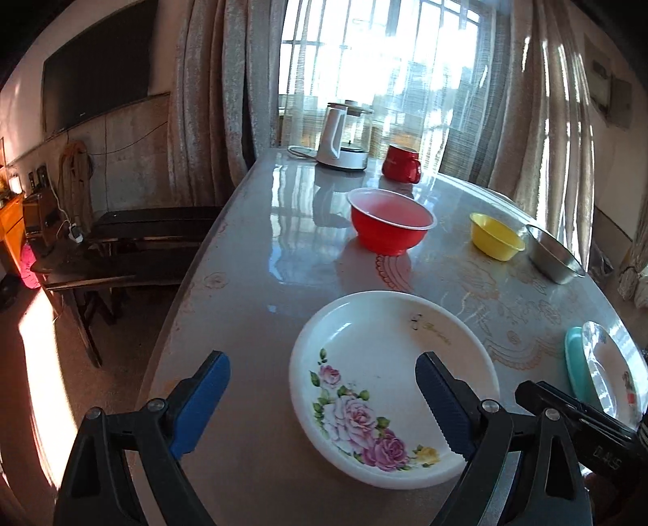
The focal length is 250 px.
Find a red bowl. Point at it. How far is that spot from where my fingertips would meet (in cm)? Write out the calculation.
Where the fingertips would meet: at (321, 346), depth: about 13.1 cm
Red bowl: at (388, 223), depth: about 24.5 cm
Ahead = object depth - fingertip depth = 24.5 - 13.1 = 11.4 cm
Right of the fingertips: about 6.8 cm
Down from the fingertips: about -9.4 cm
Total distance = sqrt(ahead^2 + right^2 + down^2) = sqrt(11.4^2 + 6.8^2 + (-9.4)^2) = 16.3 cm
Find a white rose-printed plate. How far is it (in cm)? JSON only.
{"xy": [359, 402], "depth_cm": 14.3}
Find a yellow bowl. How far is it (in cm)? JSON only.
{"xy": [493, 238], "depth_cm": 31.0}
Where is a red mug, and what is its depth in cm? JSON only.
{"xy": [401, 165], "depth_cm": 51.4}
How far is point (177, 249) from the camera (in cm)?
84.5
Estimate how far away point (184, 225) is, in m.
0.942
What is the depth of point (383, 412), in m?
0.140
